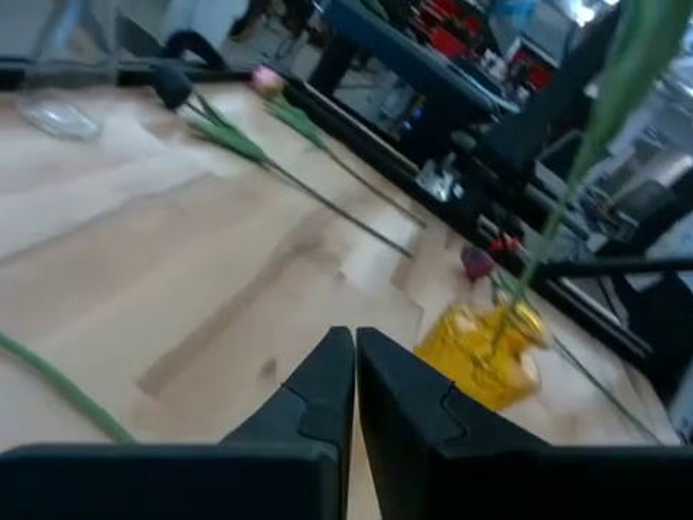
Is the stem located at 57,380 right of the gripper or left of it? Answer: left
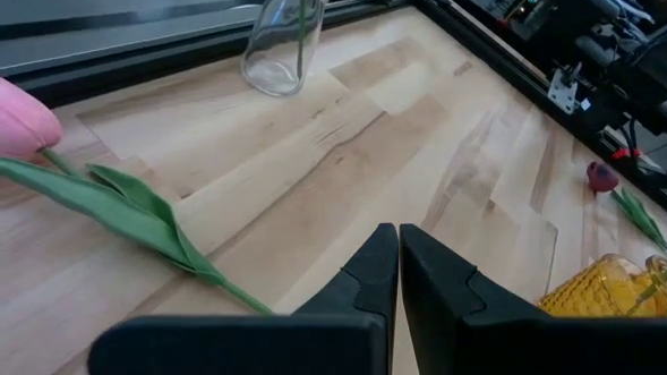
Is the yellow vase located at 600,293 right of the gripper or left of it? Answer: right
